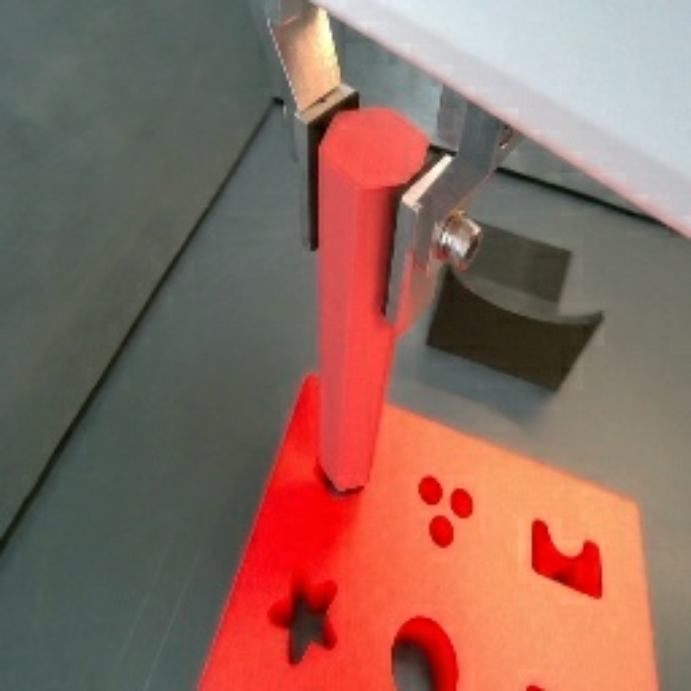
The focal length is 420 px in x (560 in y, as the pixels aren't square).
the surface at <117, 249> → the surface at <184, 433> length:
14 cm
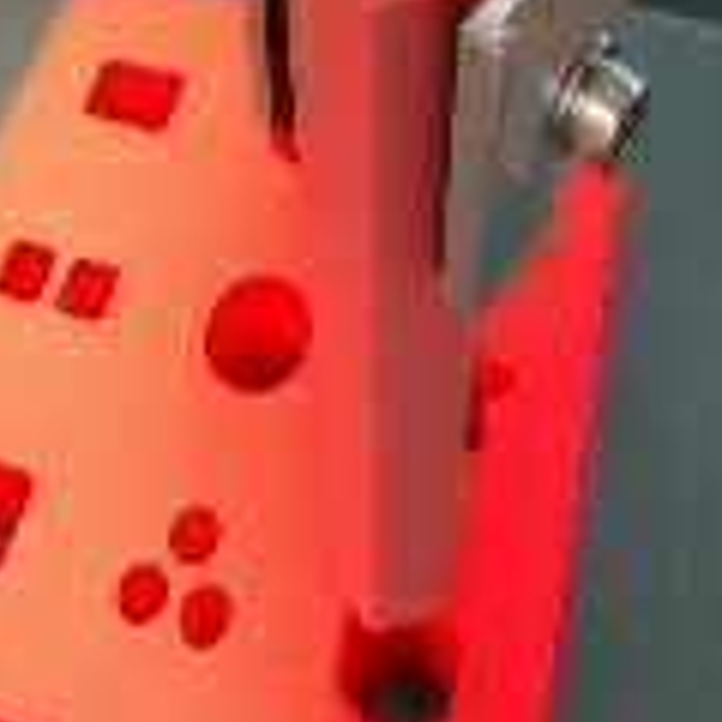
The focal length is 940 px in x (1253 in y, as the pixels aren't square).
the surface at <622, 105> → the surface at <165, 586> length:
20 cm
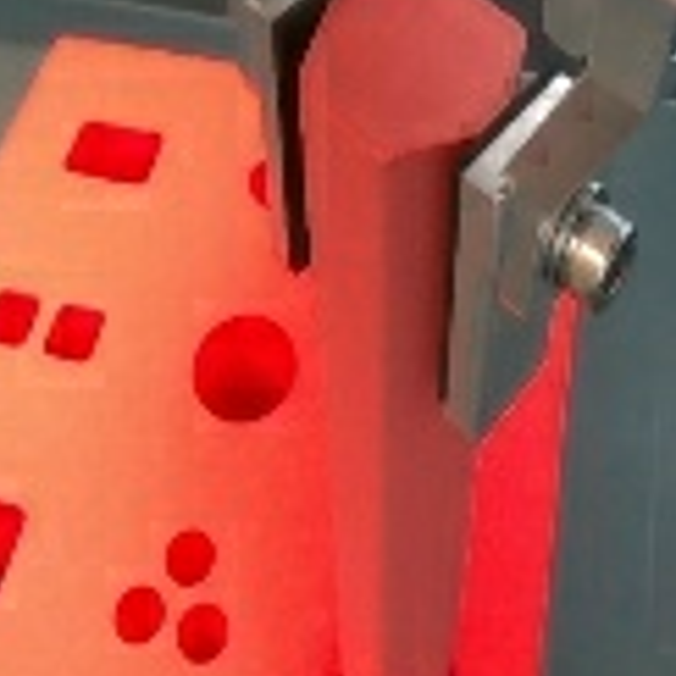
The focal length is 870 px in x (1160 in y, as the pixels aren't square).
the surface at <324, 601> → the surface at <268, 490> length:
3 cm
